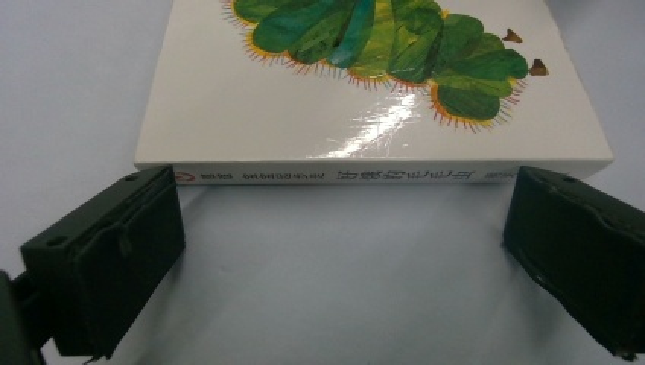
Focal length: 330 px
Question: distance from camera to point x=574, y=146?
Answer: That's 83mm.

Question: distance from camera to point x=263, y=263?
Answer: That's 94mm.

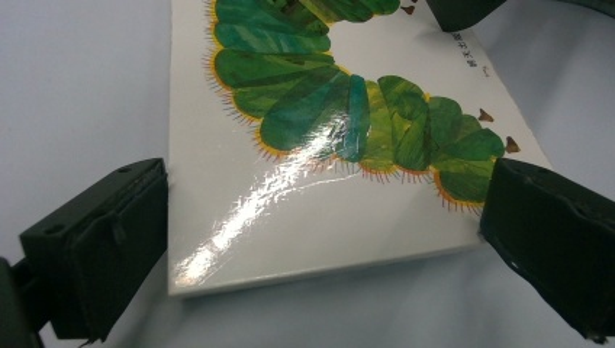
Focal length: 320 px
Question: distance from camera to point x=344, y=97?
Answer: That's 113mm.

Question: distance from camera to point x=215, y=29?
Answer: That's 120mm.

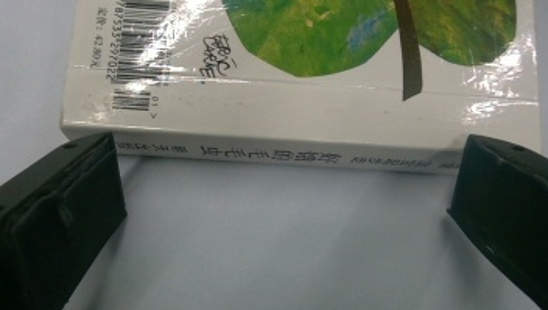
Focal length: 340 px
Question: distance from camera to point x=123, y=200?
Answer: That's 90mm.

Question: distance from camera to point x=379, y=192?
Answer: That's 101mm.

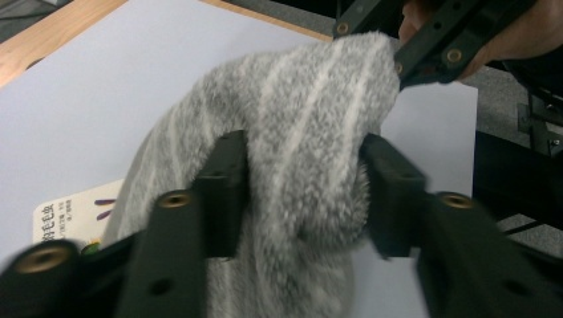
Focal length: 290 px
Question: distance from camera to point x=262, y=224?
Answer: That's 106mm.

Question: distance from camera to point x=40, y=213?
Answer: That's 243mm.

